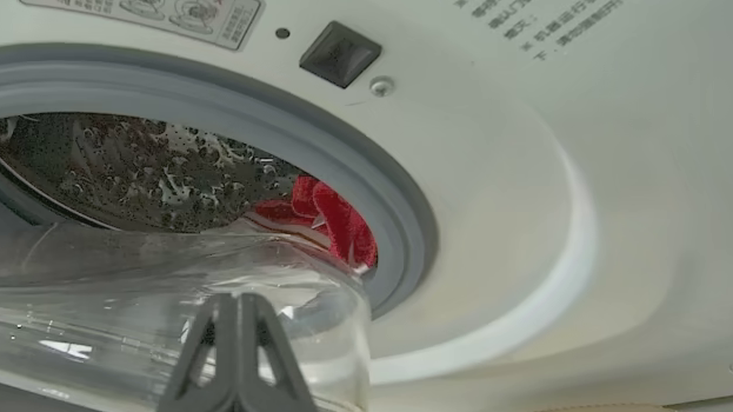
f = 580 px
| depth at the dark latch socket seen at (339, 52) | 8.0 inches |
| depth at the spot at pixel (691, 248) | 9.6 inches |
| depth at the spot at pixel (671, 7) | 6.6 inches |
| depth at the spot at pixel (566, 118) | 8.1 inches |
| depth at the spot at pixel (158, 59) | 8.4 inches |
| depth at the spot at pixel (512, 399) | 16.4 inches |
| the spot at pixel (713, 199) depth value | 8.7 inches |
